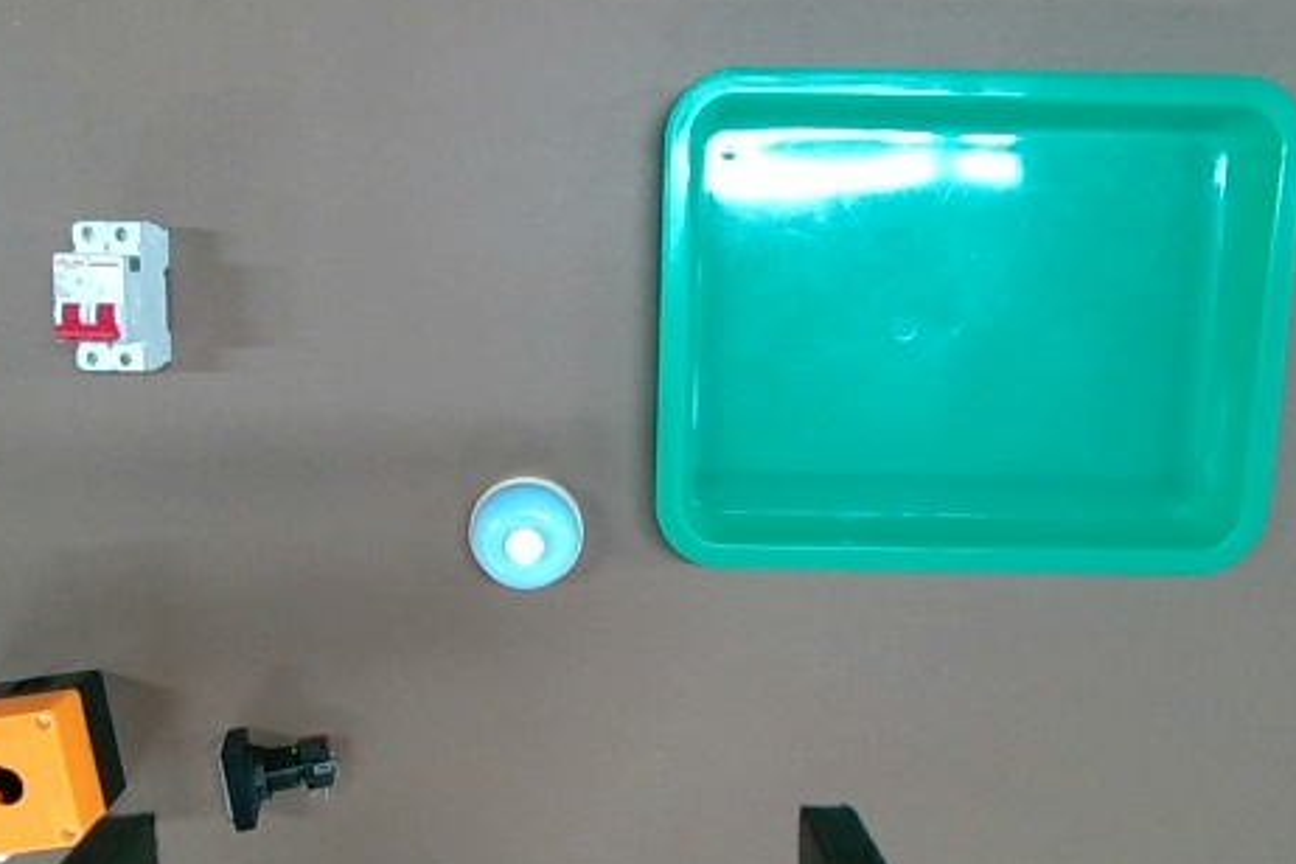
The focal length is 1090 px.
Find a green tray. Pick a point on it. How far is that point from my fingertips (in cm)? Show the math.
Where the fingertips would meet: at (479, 829), depth ≈ 16.4 cm
Green tray: at (977, 309), depth ≈ 60.2 cm
Forward = object depth − fingertip depth = 60.2 − 16.4 = 43.8 cm
Right of the fingertips ≈ 24.8 cm
Down from the fingertips ≈ -12.9 cm
Total distance = √(forward² + right² + down²) = √(43.8² + 24.8² + (-12.9)²) = 52.0 cm
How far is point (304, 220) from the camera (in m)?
0.601
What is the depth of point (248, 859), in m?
0.658
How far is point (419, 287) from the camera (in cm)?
60.5
